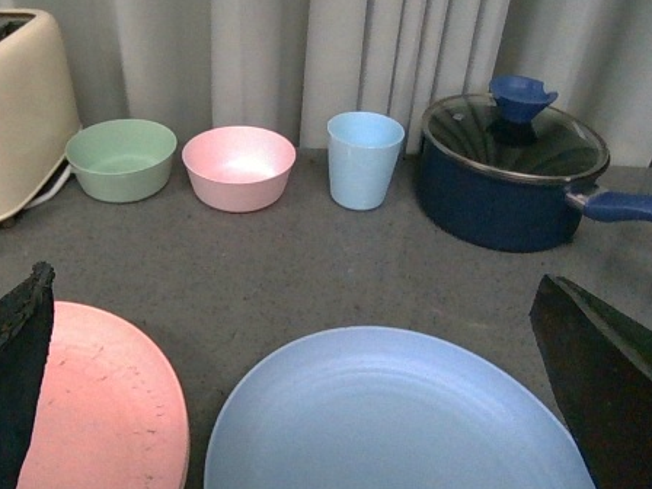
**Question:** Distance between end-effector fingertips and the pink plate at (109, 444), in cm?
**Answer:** 31.1 centimeters

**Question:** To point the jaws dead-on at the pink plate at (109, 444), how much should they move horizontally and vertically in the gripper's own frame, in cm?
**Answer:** 8.9 centimeters to the left / 26.0 centimeters down

